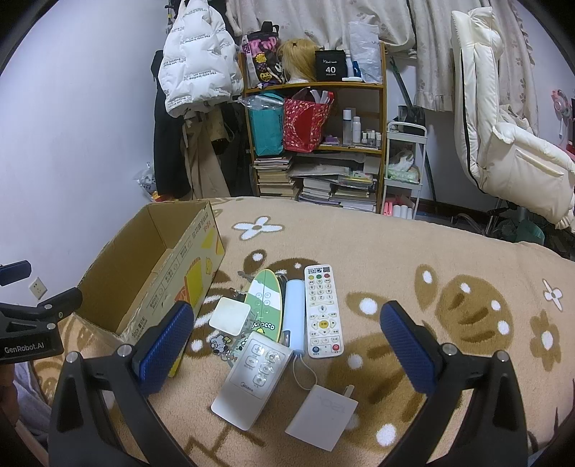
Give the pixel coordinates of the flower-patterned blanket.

(413, 258)

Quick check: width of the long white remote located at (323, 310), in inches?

1.6 in.

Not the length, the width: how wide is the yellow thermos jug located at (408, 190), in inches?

I don't see the yellow thermos jug anywhere in the frame.

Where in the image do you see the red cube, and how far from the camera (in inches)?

The camera can't see the red cube from here.

